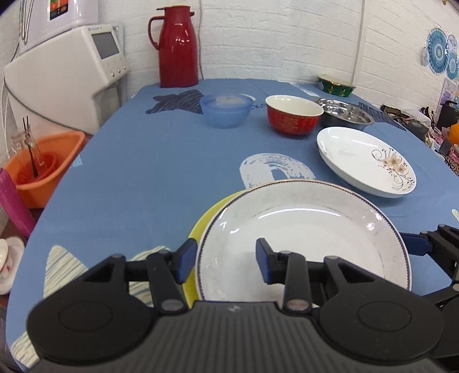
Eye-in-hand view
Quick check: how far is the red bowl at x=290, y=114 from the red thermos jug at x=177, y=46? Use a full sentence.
The distance of the red bowl at x=290, y=114 from the red thermos jug at x=177, y=46 is about 49.1cm.
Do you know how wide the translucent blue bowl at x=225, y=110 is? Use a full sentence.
The translucent blue bowl at x=225, y=110 is approximately 8.5cm in width.
